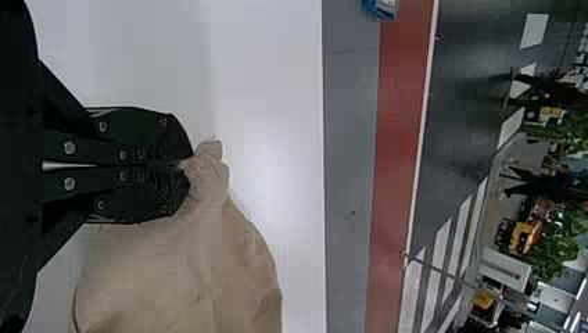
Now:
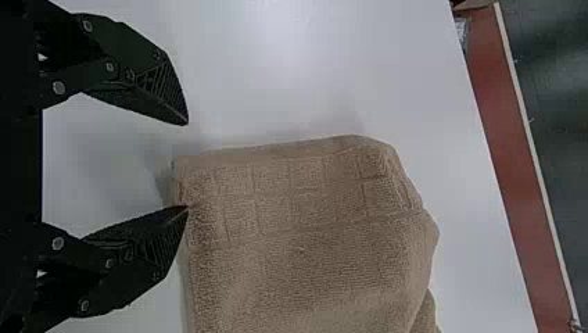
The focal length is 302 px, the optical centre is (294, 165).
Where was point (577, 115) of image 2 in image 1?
[467, 101]
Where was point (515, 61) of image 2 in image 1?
[436, 38]
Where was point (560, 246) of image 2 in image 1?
[416, 198]
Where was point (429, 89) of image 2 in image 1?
[283, 49]
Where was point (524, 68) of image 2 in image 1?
[442, 47]
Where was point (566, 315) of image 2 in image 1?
[401, 246]
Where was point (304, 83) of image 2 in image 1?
[178, 22]
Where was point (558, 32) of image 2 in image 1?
[480, 23]
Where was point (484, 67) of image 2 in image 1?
[408, 35]
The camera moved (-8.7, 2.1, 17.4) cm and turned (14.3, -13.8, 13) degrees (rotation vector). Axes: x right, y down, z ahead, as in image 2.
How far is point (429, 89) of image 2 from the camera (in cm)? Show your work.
Match in image 1: (283, 49)
Lens distortion: small
With the camera's turn undone = (283, 49) rotated by (-14.3, 13.8, -13) degrees = (338, 125)
Disparity in x = 338 - 429 = -91 px
Pixels from centre = 338 - 294 = 44 px
Depth = (focal length * move right - pixels from centre * move ahead) / disparity = (302 * (-8.7) - 44 * 17.4) / (-91) = (-2627.4 - 765.6) / (-91) = -3393 / (-91) = 37.3 cm
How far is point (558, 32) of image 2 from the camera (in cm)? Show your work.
Match in image 1: (480, 23)
Lens distortion: small
With the camera's turn undone = (480, 23) rotated by (-14.3, 13.8, -13) degrees = (536, 42)
Disparity in x = 536 - 558 = -22 px
Pixels from centre = 536 - 294 = 242 px
Depth = (focal length * move right - pixels from centre * move ahead) / disparity = (302 * (-8.7) - 242 * 17.4) / (-22) = (-2627.4 - 4210.8) / (-22) = -6838.2 / (-22) = 310.8 cm
